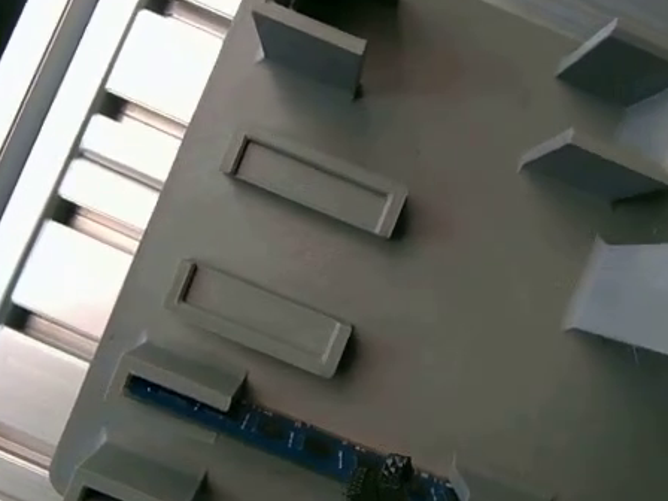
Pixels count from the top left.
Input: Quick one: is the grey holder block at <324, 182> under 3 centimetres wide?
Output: Yes.
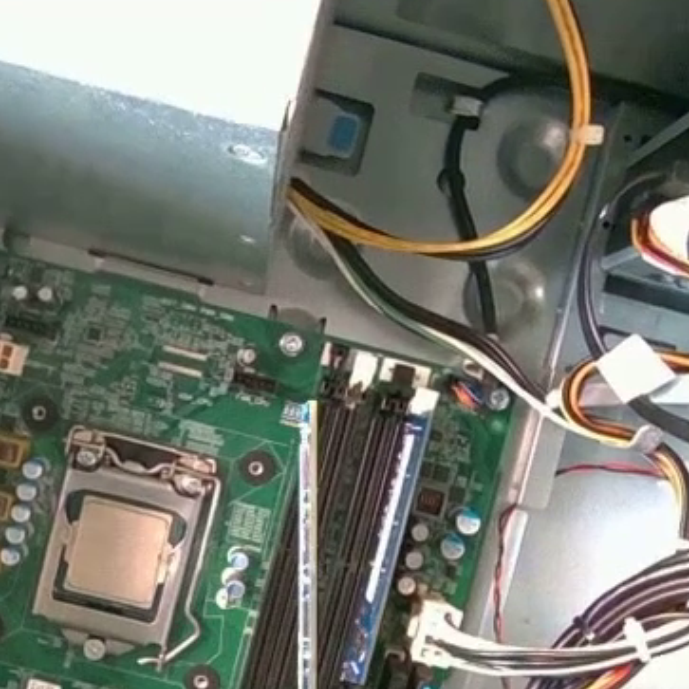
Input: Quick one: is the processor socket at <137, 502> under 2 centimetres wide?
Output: No.
